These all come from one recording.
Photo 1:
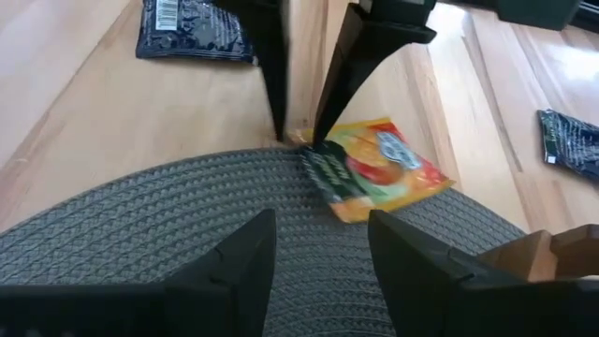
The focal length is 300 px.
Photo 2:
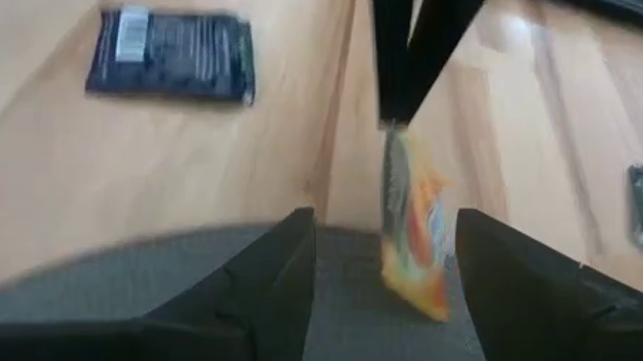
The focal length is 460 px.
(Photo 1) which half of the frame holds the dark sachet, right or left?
left
